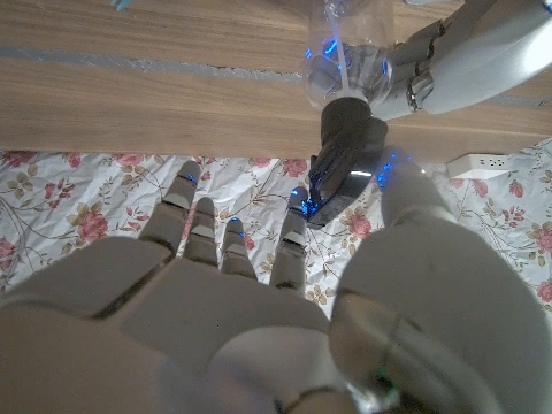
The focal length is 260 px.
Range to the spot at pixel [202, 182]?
Roughly 58.2 centimetres from the viewpoint.
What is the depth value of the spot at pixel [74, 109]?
Around 40.7 centimetres.
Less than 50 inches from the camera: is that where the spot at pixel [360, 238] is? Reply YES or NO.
YES
